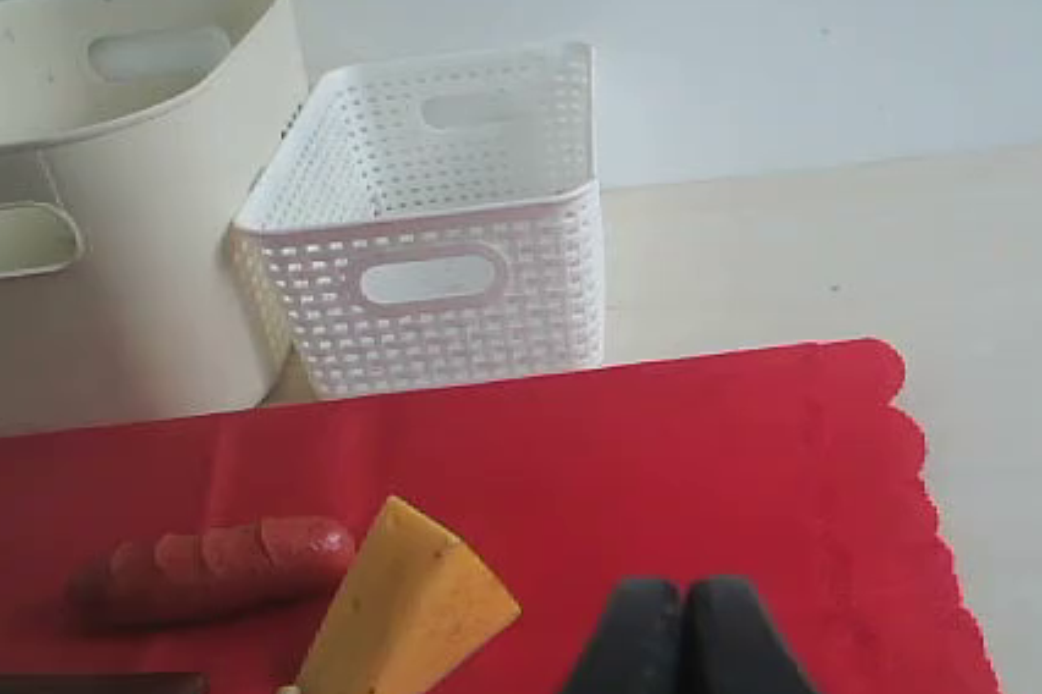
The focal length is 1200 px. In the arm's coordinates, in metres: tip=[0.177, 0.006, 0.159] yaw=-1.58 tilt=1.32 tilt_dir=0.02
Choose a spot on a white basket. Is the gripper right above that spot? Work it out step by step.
White basket: pixel (421, 230)
Going straight down, the gripper lands: below the image
Gap right in the image ≈ -0.110 m
Gap up in the image ≈ 0.329 m
Image right, in the arm's axes = (cos(yaw), sin(yaw)) = (cos(-1.58), sin(-1.58)) = (-0.009, -1.000)
Image up, in the arm's axes = (-sin(yaw), cos(yaw)) = (1.000, -0.009)
Move = gap right × image right + gap up × image up = -0.110 × (-0.009, -1.000) + 0.329 × (1.000, -0.009) = (0.330, 0.107) m
New position = tip + move = (0.177, 0.006) + (0.330, 0.107) = (0.507, 0.113) m
Length of the move = √(0.330² + 0.107²) = 0.347 m
Lined up (within 0.02 m)? 0.347 ≥ 0.02, so no
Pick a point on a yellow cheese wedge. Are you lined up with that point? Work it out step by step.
Yellow cheese wedge: pixel (417, 604)
Going straight down, the gripper lands: below the image
Gap right in the image ≈ -0.094 m
Gap up in the image ≈ 0.169 m
Image right, in the arm's axes = (cos(yaw), sin(yaw)) = (cos(-1.58), sin(-1.58)) = (-0.009, -1.000)
Image up, in the arm's axes = (-sin(yaw), cos(yaw)) = (1.000, -0.009)
Move = gap right × image right + gap up × image up = -0.094 × (-0.009, -1.000) + 0.169 × (1.000, -0.009) = (0.170, 0.092) m
New position = tip + move = (0.177, 0.006) + (0.170, 0.092) = (0.347, 0.098) m
Length of the move = √(0.170² + 0.092²) = 0.193 m
Lined up (within 0.02 m)? 0.193 ≥ 0.02, so no
